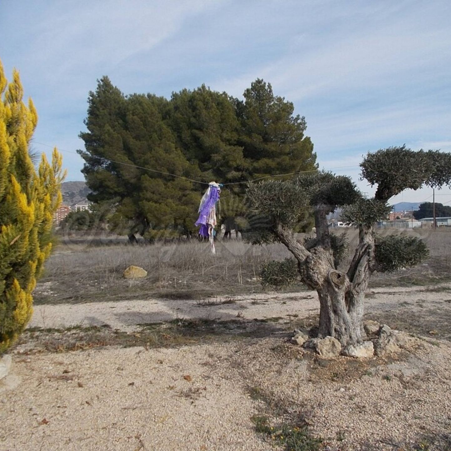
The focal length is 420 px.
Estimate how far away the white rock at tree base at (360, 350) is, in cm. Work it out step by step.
Edge pixels: (341, 350), (374, 350)
Actual size: about 32.7 cm
Size in pixels = 374 - 341 = 33 px
Distance = focal length * actual size / size in pixels = 420 * 32.7 / 33 = 416.2 cm
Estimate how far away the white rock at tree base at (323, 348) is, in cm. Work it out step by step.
Edge pixels: (308, 346), (341, 346)
Actual size: about 33.5 cm
Size in pixels = 341 - 308 = 33 px
Distance = focal length * actual size / size in pixels = 420 * 33.5 / 33 = 426.4 cm
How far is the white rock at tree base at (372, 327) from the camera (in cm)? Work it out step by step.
Edge pixels: (363, 325), (381, 325)
Actual size: about 21.1 cm
Size in pixels = 381 - 363 = 18 px
Distance = focal length * actual size / size in pixels = 420 * 21.1 / 18 = 492.3 cm
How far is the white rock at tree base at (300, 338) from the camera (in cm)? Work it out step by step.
Edge pixels: (293, 332), (308, 339)
Actual size: about 18.4 cm
Size in pixels = sqrt((308 - 293)^2 + (339 - 332)^2) = 17 px
Distance = focal length * actual size / size in pixels = 420 * 18.4 / 17 = 454.6 cm
